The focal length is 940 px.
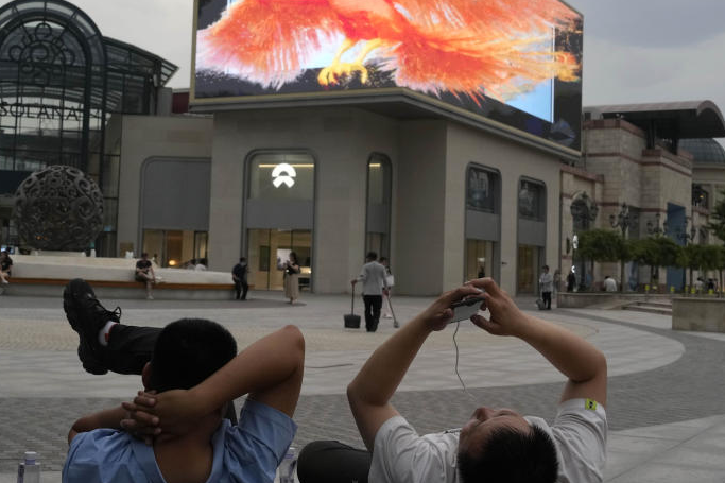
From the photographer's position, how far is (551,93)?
5141cm

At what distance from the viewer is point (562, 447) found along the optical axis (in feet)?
9.69

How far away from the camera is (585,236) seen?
44.1m

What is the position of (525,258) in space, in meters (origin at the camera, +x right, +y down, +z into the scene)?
(9.35, 0.96, 53.91)

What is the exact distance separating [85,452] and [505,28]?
148 feet

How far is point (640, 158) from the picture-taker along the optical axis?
2944 inches

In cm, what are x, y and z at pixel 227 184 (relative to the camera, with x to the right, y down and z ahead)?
(-638, -271, 4429)

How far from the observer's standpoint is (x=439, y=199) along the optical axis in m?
44.0

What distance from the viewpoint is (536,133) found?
50396mm

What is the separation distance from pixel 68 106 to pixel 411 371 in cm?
4714

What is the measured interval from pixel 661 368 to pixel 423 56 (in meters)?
28.9

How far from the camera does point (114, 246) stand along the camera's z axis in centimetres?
5140

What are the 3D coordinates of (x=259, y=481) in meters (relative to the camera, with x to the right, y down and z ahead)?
(-0.30, 0.70, 2.75)

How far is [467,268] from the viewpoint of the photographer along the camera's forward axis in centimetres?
4764

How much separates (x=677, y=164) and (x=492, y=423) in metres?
80.5

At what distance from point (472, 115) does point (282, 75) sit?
932 cm

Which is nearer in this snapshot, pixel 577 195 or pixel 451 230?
pixel 451 230

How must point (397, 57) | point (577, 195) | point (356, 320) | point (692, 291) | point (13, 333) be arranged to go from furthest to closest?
point (577, 195), point (692, 291), point (397, 57), point (356, 320), point (13, 333)

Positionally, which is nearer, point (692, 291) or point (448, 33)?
point (448, 33)

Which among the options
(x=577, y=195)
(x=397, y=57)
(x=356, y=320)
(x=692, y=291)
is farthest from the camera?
(x=577, y=195)

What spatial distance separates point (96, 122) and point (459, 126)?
74.3 feet

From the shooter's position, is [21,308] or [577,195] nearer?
[21,308]

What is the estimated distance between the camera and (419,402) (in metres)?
8.99
